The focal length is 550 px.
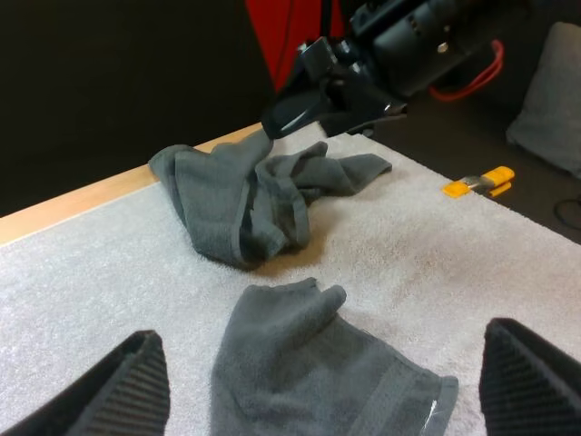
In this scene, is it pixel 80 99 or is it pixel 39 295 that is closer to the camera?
pixel 39 295

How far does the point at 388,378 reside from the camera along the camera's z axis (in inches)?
19.97

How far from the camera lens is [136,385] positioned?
0.09 metres

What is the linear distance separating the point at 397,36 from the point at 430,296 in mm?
329

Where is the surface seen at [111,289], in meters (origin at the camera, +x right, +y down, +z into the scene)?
(-0.199, 0.064, 0.578)

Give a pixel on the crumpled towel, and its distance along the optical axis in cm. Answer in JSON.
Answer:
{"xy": [245, 200], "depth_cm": 65.1}

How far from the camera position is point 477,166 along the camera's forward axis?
4.172 ft

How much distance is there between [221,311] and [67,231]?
22.4 cm

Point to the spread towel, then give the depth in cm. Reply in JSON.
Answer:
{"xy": [309, 372], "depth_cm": 50.7}

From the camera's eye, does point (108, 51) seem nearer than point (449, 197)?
No

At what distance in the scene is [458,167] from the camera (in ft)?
4.14

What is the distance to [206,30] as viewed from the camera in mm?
1297

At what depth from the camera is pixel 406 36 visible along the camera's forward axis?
0.34 m

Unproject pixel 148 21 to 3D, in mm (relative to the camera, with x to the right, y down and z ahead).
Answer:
(-321, -431, 1163)

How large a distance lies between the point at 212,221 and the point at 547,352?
55.5 cm

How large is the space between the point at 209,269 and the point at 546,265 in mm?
388

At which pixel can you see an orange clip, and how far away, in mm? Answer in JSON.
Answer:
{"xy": [477, 183], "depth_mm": 787}

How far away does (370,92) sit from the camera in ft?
1.13

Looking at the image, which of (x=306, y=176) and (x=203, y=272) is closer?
(x=203, y=272)

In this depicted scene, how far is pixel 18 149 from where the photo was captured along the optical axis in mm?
1057
